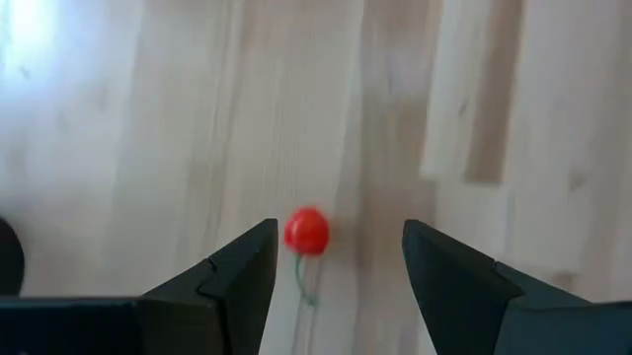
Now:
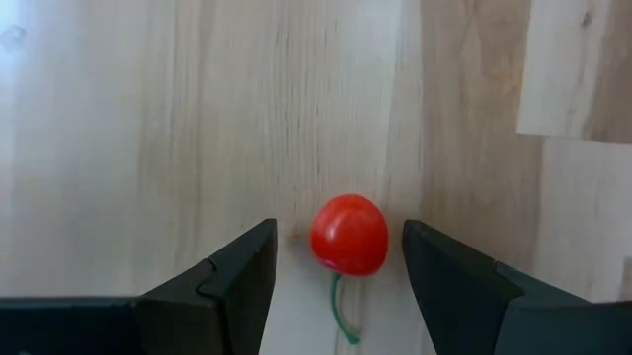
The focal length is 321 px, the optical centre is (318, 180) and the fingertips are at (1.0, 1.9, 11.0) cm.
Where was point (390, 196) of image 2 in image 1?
[338, 208]
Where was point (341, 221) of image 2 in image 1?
[301, 222]
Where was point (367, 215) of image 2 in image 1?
[319, 217]
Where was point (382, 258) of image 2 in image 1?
[327, 245]
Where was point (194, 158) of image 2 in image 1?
[220, 179]
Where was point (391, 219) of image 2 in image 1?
[338, 223]
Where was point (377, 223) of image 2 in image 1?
[325, 222]
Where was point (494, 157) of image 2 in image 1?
[406, 188]
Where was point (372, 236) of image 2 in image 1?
[321, 230]
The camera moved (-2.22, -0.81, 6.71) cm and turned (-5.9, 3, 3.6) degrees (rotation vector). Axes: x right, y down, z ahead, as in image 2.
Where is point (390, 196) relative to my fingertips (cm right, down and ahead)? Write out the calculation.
Match in image 1: (338, 208)
Lens distortion: small
Corrected for the turn = (338, 208) rotated by (5.9, -3, -3.6) degrees = (322, 174)
Disparity in x = 322 − 390 = -68 px
Pixels from centre = 322 − 318 = 4 px
Depth = (focal length × move right − pixels from centre × move ahead) / disparity = (321 × (-2.22) − 4 × 6.71) / (-68) = (-712.62 − 26.84) / (-68) = -739.46 / (-68) = 10.9 cm
Right of the camera = (x − centre x) × depth / focal length = (390 − 318) × 10.9 / 321 = 2.4 cm
Down from the camera = (y − centre y) × depth / focal length = (196 − 180) × 10.9 / 321 = 0.5 cm
From the fingertips = (right, down, depth) − fingertips = (2.4, 0.5, 10.9) − (1.0, 1.9, 11.0) = (1.4, -1.4, -0.1) cm
Is that point where the fingertips would close? maybe
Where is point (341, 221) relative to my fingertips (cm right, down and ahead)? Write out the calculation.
Match in image 1: (301, 222)
Lens distortion: small
Corrected for the turn = (301, 222) rotated by (5.9, -3, -3.6) degrees = (286, 190)
Disparity in x = 286 − 341 = -55 px
Pixels from centre = 286 − 318 = -32 px
Depth = (focal length × move right − pixels from centre × move ahead) / disparity = (321 × (-2.22) − (-32) × 6.71) / (-55) = (-712.62 − (-214.72)) / (-55) = -497.9 / (-55) = 9.1 cm
Right of the camera = (x − centre x) × depth / focal length = (341 − 318) × 9.1 / 321 = 0.7 cm
Down from the camera = (y − centre y) × depth / focal length = (221 − 180) × 9.1 / 321 = 1.2 cm
From the fingertips = (right, down, depth) − fingertips = (0.7, 1.2, 9.1) − (1.0, 1.9, 11.0) = (-0.3, -0.7, -1.9) cm
Is that point where the fingertips would close? maybe
